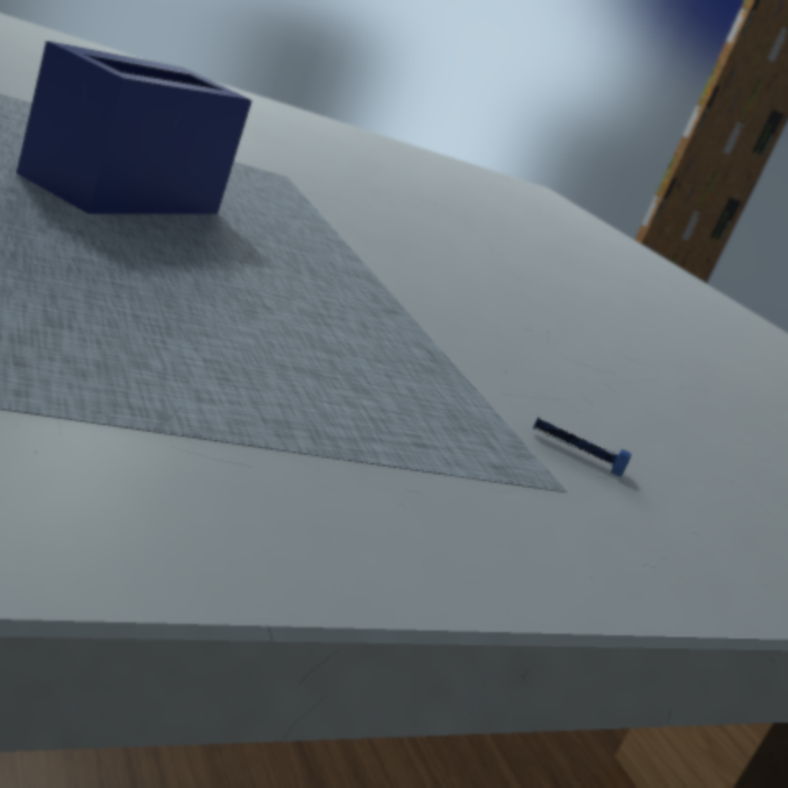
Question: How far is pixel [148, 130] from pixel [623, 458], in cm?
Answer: 21.7 centimeters

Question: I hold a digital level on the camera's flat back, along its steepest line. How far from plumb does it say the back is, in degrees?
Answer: 20 deg

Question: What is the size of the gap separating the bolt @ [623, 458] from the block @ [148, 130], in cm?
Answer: 18.4 centimeters

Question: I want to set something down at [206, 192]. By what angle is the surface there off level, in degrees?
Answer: 90 deg

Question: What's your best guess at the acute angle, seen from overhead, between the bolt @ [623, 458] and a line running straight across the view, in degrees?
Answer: 20 deg

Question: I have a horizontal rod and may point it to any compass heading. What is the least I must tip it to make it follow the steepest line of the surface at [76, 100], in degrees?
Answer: 90 deg

